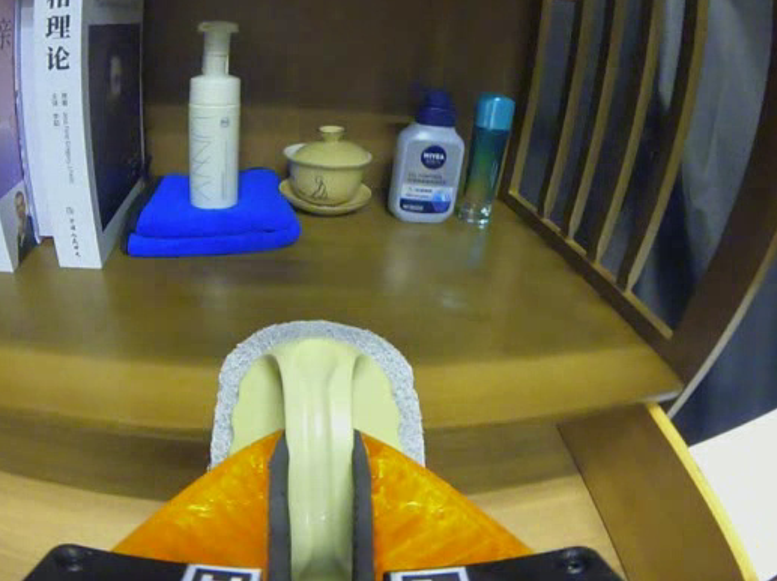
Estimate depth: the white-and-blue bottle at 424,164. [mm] 420 millimetres
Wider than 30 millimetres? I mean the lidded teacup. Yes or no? yes
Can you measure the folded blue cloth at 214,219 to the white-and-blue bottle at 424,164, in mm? 188 millimetres
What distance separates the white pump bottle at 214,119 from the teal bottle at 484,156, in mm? 241 millimetres
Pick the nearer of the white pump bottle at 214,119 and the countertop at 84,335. the countertop
